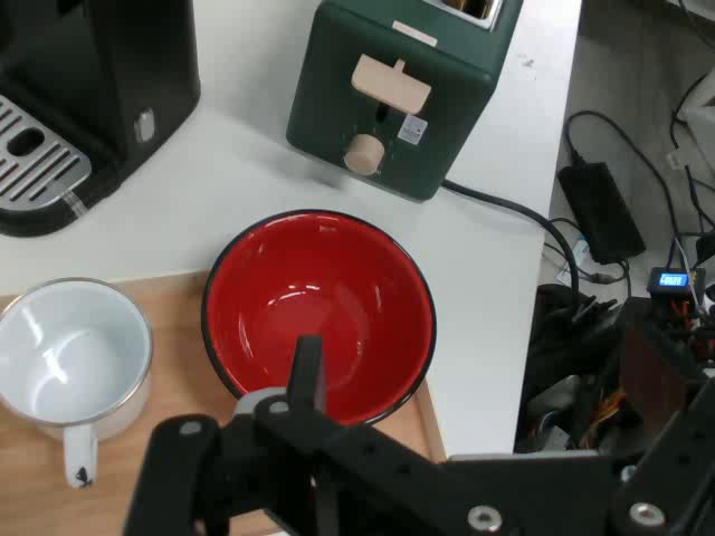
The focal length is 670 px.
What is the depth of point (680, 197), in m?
1.42
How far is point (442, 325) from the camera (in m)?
0.53
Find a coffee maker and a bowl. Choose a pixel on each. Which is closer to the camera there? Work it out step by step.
Coffee maker: at (99, 91), depth: about 44.0 cm
Bowl: at (318, 314), depth: about 50.1 cm
Compare the depths: 44.0 < 50.1
Closer: coffee maker
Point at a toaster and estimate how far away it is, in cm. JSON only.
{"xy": [390, 99], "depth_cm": 43.0}
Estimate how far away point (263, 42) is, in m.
0.61
